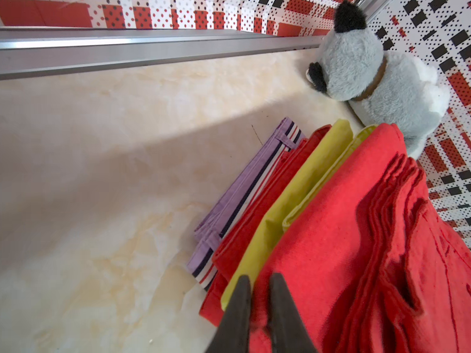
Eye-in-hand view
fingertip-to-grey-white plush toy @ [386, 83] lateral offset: right by 21.3 centimetres
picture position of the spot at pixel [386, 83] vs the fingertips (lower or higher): higher
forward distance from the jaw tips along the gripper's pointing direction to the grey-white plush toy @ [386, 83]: 29.7 centimetres
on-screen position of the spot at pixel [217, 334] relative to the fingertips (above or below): below
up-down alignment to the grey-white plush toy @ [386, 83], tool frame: up by 5.3 centimetres
